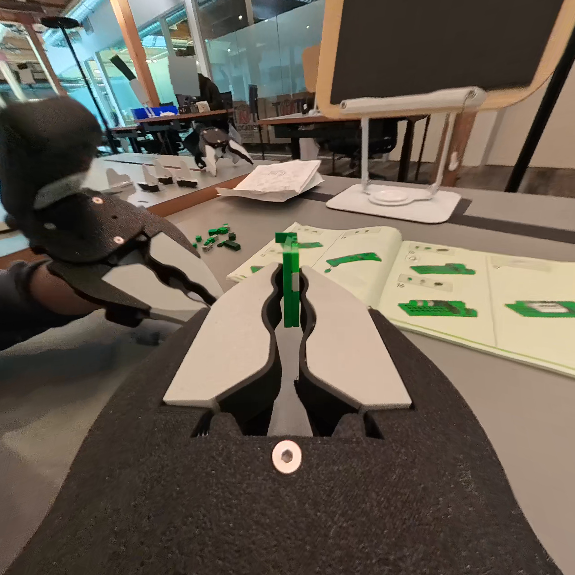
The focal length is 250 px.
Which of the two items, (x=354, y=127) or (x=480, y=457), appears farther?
(x=354, y=127)

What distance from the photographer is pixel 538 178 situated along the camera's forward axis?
2399mm

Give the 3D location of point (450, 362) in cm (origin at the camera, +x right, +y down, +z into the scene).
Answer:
(13.4, 6.0, 20.1)

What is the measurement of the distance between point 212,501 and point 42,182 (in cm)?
19.9

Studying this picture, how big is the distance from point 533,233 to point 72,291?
1.804 ft

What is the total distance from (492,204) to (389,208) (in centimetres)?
17.5

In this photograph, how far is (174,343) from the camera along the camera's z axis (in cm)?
8.0

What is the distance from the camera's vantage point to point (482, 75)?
31.8cm

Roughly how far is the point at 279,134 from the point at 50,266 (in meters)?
2.23

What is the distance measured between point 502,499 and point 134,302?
0.680ft

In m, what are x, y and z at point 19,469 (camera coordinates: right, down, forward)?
(-0.180, 0.122, 0.171)

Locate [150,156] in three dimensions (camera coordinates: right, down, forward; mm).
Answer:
(-659, -642, 1204)

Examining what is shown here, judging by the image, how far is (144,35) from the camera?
4952mm

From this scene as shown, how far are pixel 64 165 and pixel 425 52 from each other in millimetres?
468

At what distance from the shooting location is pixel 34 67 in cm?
474.4

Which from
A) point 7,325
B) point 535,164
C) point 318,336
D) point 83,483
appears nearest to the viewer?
point 83,483

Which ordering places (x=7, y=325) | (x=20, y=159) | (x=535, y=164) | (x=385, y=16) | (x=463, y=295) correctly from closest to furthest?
(x=20, y=159) < (x=7, y=325) < (x=463, y=295) < (x=385, y=16) < (x=535, y=164)

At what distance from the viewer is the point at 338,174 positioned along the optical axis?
3123 millimetres

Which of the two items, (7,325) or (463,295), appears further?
(463,295)

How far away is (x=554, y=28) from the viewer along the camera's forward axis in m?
0.28

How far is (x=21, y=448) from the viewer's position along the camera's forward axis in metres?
0.18

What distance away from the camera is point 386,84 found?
0.39 metres

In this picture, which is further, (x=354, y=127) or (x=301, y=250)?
(x=354, y=127)
